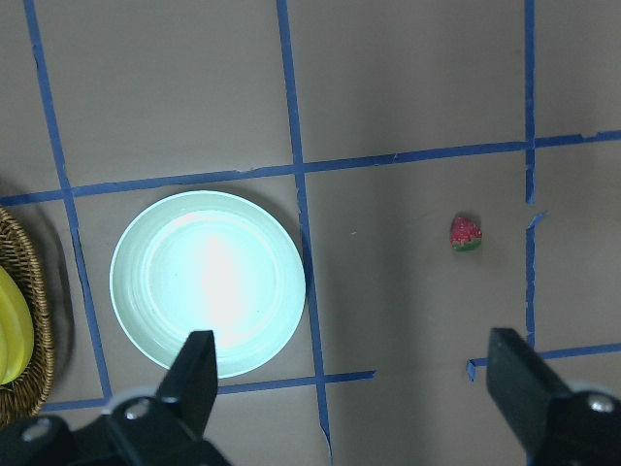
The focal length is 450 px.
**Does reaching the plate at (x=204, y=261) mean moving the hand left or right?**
Left.

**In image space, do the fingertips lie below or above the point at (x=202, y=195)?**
Below.

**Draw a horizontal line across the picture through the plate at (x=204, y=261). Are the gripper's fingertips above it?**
No.

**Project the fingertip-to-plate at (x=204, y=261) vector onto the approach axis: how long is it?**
304 mm.

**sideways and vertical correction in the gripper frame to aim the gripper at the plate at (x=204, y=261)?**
137 mm left, 57 mm down.

